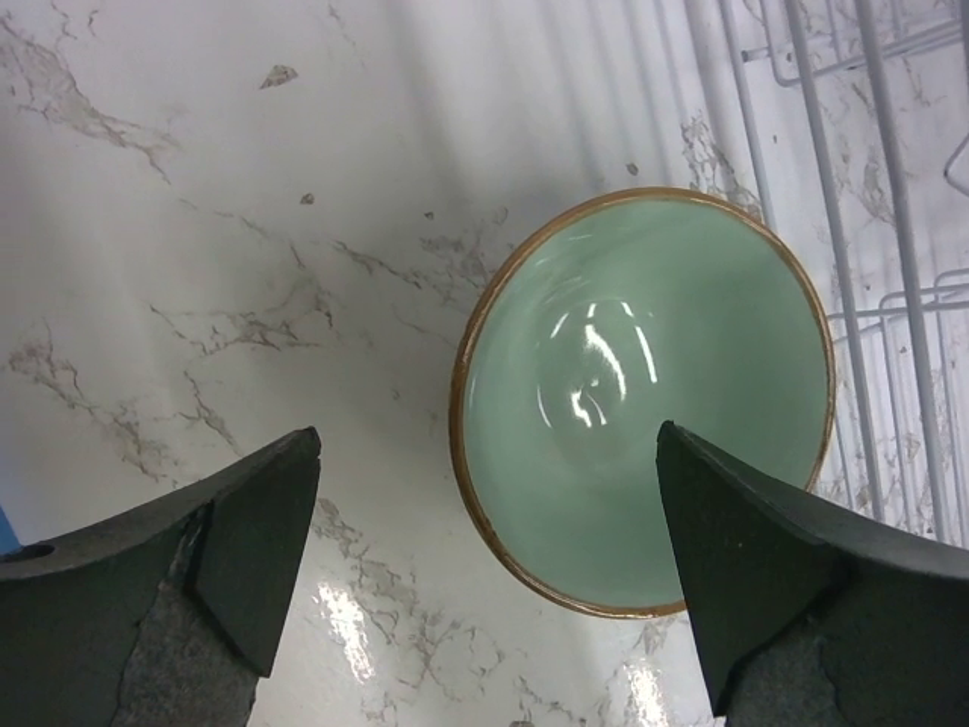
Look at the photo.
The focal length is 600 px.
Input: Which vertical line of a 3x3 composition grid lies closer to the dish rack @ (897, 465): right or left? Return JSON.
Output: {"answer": "right"}
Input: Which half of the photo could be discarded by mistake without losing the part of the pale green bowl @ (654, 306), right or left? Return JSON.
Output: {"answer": "left"}
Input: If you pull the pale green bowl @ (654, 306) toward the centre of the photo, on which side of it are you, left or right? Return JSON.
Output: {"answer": "left"}
